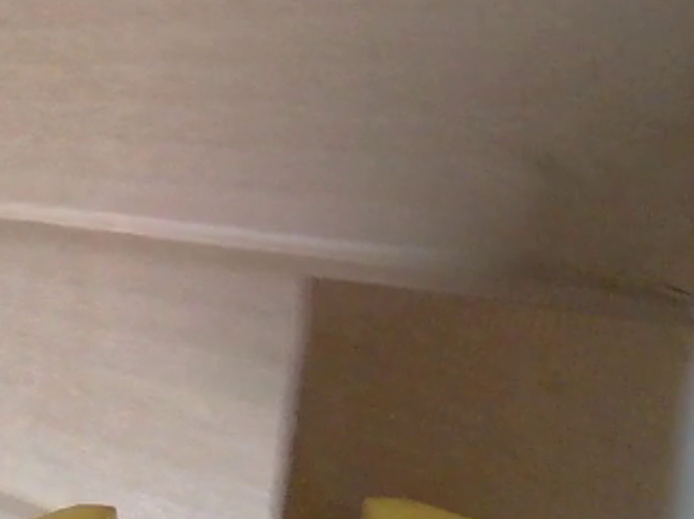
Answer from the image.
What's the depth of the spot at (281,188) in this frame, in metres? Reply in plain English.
Measured from the camera, the spot at (281,188) is 0.128 m away.

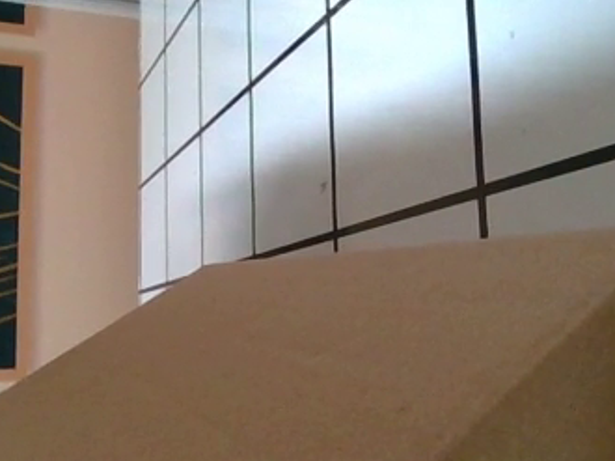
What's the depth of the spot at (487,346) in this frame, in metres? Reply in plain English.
Measured from the camera, the spot at (487,346) is 0.123 m away.

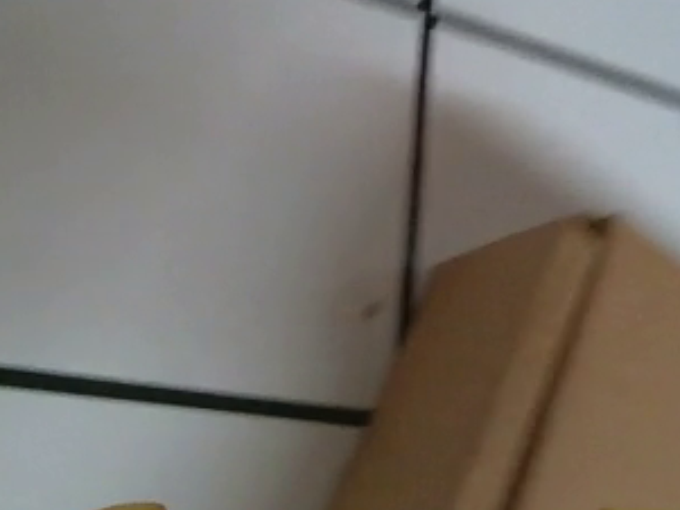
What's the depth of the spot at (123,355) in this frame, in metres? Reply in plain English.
Measured from the camera, the spot at (123,355) is 0.175 m away.

